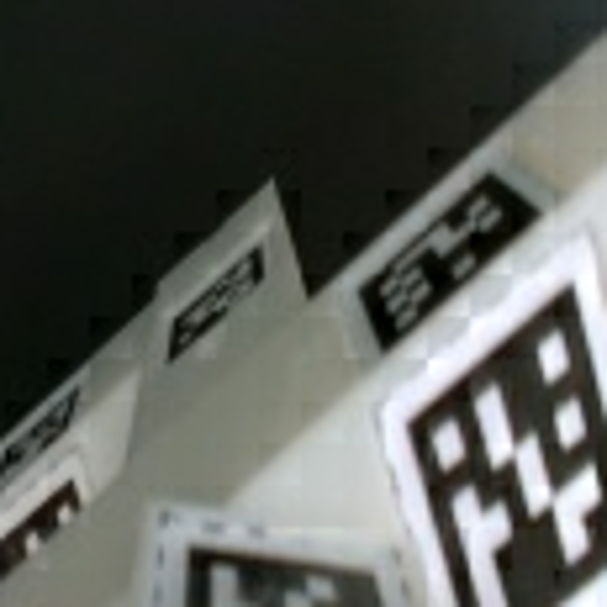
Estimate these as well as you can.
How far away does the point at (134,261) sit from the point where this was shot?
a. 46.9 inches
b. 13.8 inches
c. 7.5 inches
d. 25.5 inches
c
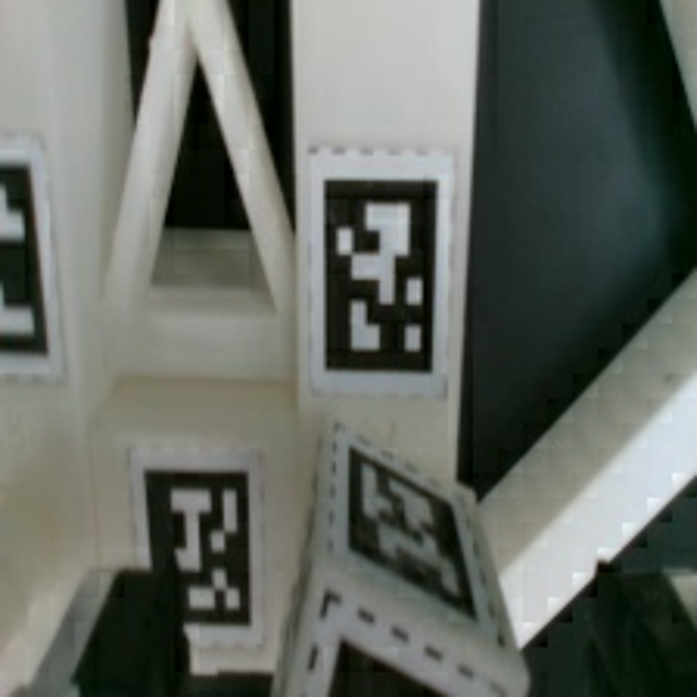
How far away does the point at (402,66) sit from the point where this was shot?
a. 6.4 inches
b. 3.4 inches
b
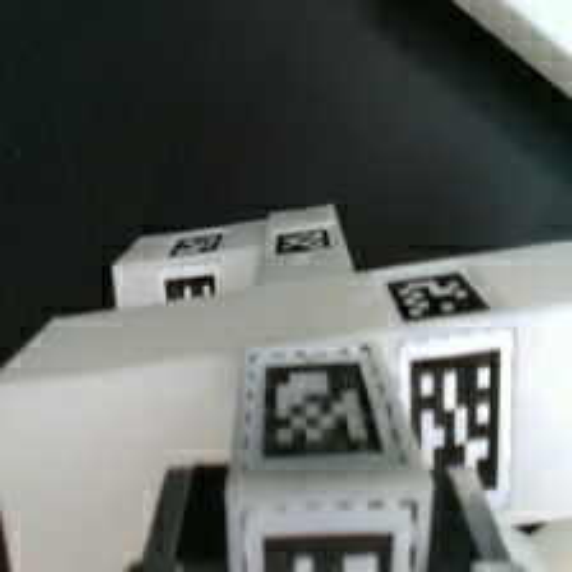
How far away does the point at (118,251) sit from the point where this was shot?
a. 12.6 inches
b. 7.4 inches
b
